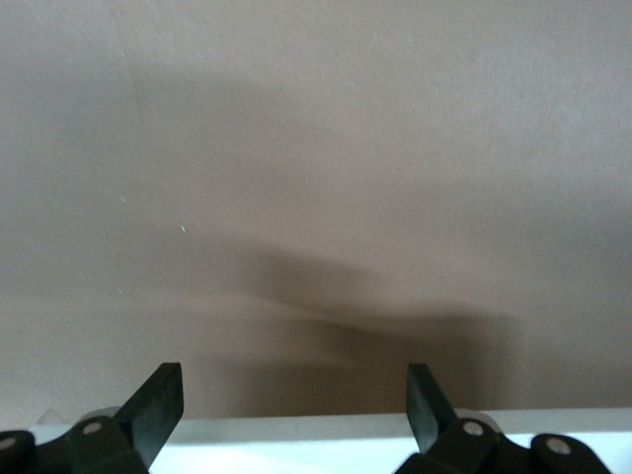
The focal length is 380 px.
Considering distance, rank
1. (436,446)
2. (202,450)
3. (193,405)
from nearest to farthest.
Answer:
(436,446), (202,450), (193,405)

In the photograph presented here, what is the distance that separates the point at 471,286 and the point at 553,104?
99 millimetres

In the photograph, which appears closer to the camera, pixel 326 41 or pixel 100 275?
pixel 326 41

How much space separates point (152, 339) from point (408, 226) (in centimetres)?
16.9

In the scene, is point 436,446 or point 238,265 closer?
point 436,446

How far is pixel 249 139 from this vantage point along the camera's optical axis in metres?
0.19

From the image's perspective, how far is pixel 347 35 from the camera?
17.3 cm

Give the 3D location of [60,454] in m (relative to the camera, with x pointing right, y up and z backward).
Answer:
(-0.068, -0.056, -0.100)

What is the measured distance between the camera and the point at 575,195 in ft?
0.63

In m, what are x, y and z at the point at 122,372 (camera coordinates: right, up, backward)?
(-0.128, -0.086, -0.248)

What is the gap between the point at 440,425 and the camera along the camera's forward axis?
0.376ft

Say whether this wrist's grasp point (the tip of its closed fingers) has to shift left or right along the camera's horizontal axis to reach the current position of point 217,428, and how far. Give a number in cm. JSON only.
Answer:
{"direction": "left", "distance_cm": 3.3}

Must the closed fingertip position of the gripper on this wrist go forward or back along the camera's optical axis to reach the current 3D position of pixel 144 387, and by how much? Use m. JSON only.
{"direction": "back", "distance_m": 0.037}

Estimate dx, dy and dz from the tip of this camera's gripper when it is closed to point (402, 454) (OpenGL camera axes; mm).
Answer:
(47, -31, -1)

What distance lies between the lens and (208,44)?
0.18 metres

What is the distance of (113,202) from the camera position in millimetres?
208

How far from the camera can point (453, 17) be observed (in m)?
0.17

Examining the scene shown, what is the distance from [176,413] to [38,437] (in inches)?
7.38

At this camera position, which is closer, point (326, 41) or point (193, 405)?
point (326, 41)

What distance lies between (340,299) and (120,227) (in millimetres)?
130

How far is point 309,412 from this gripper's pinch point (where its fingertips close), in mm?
99

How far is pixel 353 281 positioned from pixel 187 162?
110mm

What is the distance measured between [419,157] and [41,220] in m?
0.21

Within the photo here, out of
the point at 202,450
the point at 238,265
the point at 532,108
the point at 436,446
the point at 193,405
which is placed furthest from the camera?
the point at 193,405

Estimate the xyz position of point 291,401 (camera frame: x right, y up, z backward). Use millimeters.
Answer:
(-18, -104, -247)

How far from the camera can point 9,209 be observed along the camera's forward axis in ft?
0.70

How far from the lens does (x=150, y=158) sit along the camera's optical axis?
19.8cm
